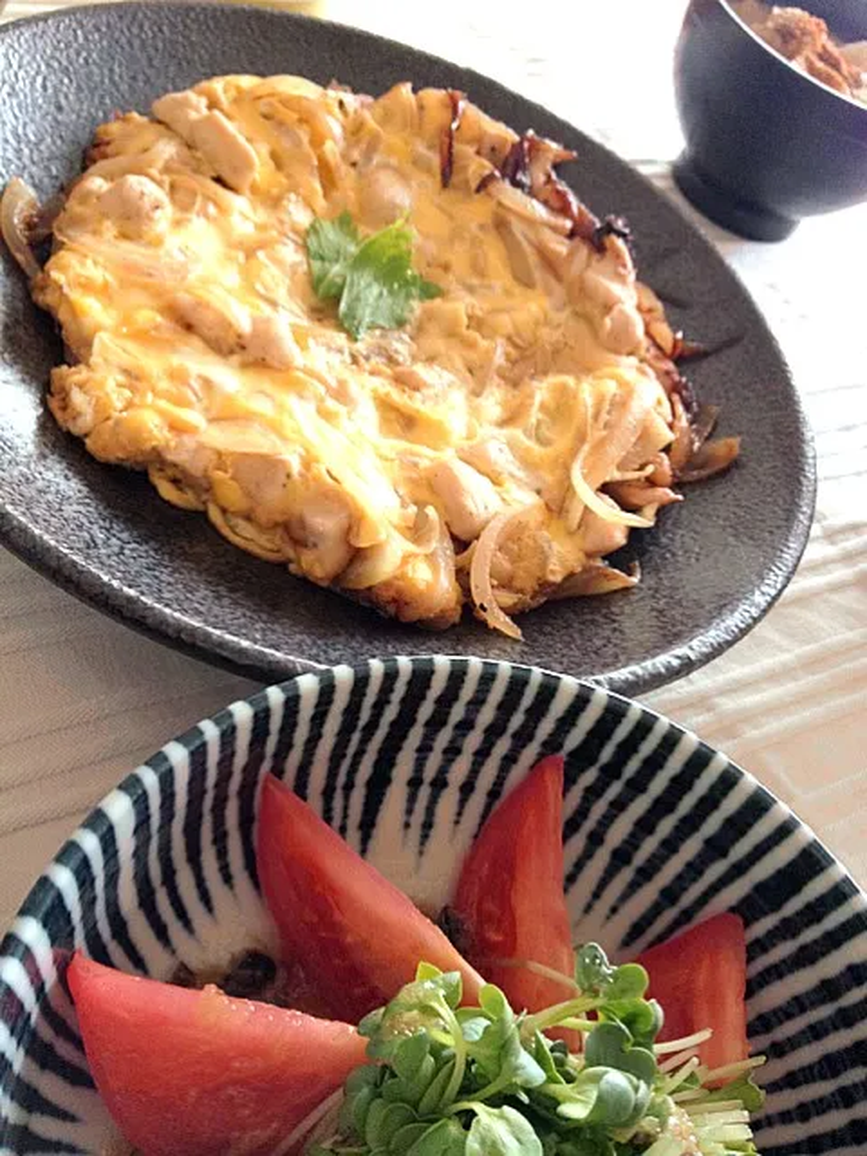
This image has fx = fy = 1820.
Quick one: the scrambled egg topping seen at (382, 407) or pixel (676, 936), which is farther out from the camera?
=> The scrambled egg topping seen at (382, 407).
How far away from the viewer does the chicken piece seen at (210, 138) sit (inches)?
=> 20.8 in.
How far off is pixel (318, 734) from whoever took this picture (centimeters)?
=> 37.3 cm.
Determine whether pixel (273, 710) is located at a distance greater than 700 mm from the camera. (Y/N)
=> N.
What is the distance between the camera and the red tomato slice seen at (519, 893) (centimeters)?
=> 38.5 cm.
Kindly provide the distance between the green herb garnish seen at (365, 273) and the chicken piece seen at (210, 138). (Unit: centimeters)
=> 6.0 cm.
